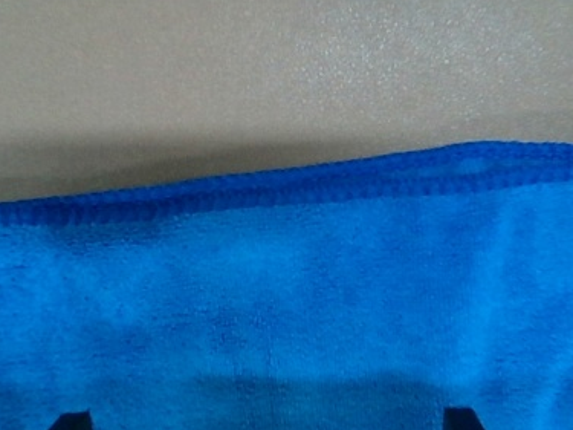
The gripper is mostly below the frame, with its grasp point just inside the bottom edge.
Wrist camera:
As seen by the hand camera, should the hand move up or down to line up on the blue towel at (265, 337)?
up
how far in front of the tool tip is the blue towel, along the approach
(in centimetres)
0.9
